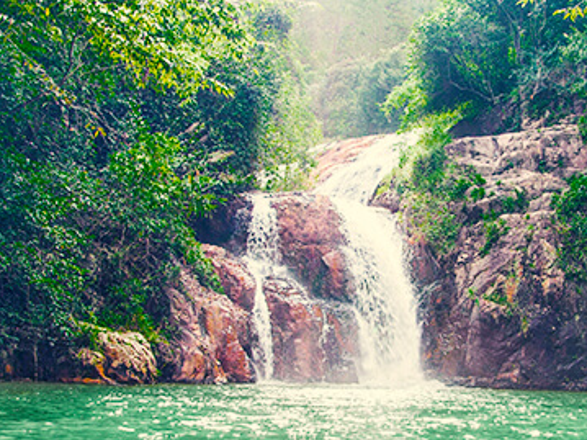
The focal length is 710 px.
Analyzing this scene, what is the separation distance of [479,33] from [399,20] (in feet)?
113

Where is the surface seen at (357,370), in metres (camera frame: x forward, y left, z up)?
(19.17, -1.74, -4.07)

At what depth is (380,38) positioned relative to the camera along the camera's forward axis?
60.1 meters

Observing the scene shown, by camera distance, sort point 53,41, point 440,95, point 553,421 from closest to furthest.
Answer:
point 553,421, point 53,41, point 440,95

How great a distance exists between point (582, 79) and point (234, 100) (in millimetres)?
11748

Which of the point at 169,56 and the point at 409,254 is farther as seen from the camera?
the point at 409,254

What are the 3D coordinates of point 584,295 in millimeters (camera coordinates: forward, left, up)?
(18366, -7730, -1997)

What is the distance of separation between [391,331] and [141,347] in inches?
278

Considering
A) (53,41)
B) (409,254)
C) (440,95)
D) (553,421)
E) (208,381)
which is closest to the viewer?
(553,421)

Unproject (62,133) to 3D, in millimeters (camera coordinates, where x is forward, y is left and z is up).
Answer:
(17799, 5523, 2086)

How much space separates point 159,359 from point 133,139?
615 cm

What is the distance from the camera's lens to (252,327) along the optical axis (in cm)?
1910

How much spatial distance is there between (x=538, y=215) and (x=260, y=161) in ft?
31.9

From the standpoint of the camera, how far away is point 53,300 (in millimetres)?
15354

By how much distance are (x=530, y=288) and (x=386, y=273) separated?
4227 millimetres

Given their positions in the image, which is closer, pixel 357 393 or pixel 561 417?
pixel 561 417

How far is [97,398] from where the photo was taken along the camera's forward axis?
1283 centimetres

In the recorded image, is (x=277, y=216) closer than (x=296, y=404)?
No

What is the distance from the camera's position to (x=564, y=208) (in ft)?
63.4

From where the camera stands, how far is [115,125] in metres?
20.5

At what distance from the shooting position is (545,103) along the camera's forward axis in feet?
81.5

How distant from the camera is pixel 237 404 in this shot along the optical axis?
1243 centimetres

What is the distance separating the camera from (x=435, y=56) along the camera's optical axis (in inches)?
1115
